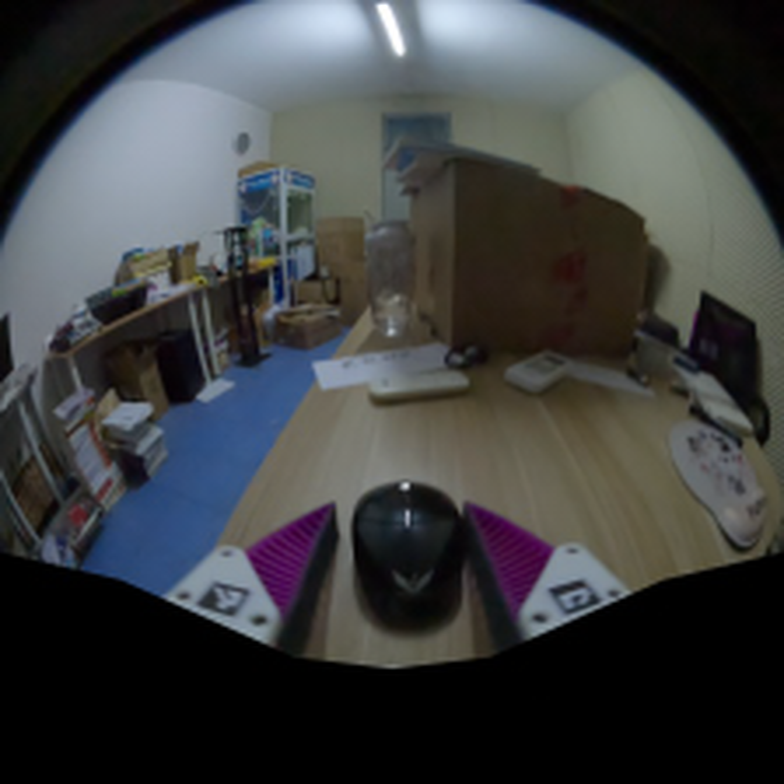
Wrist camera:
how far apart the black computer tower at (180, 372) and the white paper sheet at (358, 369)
Around 182.4 cm
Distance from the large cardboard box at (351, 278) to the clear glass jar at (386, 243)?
Around 277.7 cm
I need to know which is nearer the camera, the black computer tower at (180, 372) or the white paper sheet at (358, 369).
The white paper sheet
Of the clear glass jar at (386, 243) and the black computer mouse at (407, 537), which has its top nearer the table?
The black computer mouse
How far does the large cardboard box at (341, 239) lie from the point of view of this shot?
Around 291.6 cm
